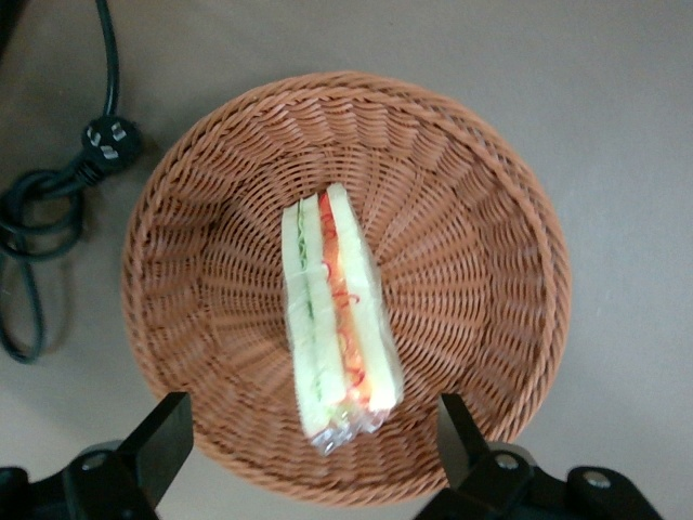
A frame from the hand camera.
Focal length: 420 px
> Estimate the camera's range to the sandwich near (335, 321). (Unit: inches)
9 inches
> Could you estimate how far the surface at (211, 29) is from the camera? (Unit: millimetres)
291 millimetres
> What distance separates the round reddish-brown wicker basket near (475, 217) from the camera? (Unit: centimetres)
29 centimetres
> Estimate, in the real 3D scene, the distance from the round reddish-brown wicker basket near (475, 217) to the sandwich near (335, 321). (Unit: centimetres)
13 centimetres
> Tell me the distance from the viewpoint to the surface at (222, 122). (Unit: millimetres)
250 millimetres
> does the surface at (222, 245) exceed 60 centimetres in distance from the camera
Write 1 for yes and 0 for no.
0
